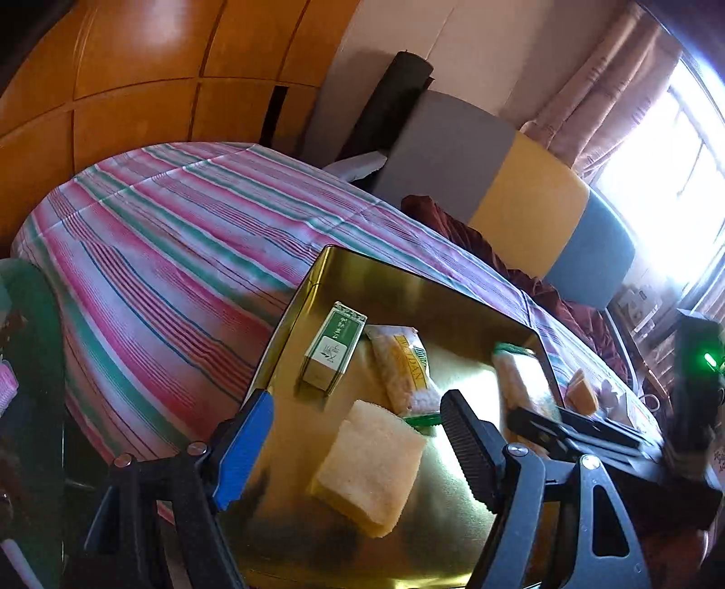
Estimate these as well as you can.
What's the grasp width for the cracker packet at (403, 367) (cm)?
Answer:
4.4 cm, roughly.
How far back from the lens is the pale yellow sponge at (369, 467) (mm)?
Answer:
Close to 140 mm.
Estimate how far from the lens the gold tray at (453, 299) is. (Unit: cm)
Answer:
Estimated at 28.9 cm.
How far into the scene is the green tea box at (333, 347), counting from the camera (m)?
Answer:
That's 0.206 m.
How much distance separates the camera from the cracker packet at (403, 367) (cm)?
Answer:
About 22.2 cm.
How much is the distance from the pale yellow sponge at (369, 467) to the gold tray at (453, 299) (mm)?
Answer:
I'd say 206 mm.
